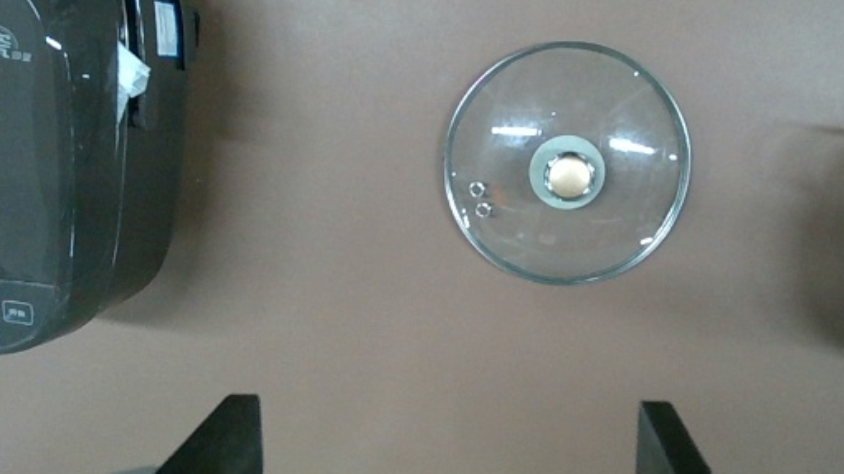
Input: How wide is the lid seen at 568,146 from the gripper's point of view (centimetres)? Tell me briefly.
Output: About 24.0 cm across.
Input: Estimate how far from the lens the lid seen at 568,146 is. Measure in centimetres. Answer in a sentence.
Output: The lid seen at 568,146 sits about 59.2 cm away.
